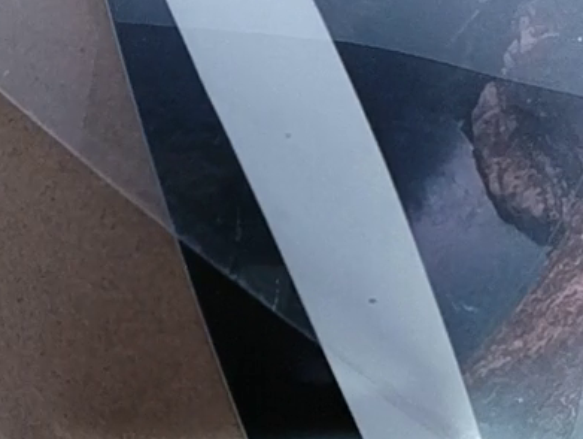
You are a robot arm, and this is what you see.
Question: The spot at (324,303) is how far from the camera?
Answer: 9.8 cm.

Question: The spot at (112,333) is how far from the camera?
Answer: 9.2 cm.

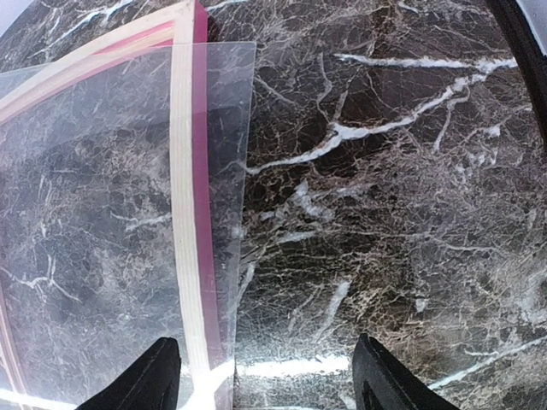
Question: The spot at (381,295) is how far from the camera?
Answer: 14.5 cm.

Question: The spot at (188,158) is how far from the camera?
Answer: 15.4 cm.

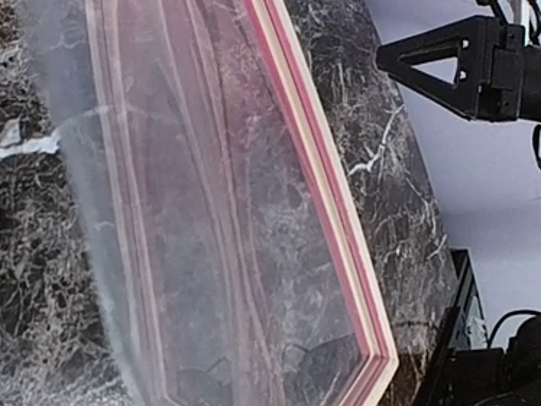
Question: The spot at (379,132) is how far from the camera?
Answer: 46.5 cm.

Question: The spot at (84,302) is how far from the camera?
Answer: 18.2 cm.

